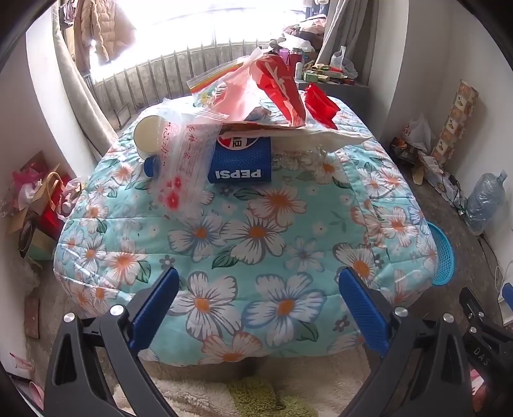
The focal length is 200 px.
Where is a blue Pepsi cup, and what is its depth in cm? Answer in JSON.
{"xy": [239, 159], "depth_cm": 20.9}
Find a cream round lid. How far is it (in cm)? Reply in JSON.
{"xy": [147, 132], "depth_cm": 21.0}
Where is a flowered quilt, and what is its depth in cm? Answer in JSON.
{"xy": [256, 237], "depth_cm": 20.5}
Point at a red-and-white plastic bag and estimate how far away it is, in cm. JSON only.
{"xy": [276, 87], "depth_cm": 17.0}
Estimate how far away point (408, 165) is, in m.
0.984
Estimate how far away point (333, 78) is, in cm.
90.8
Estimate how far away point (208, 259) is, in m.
0.191
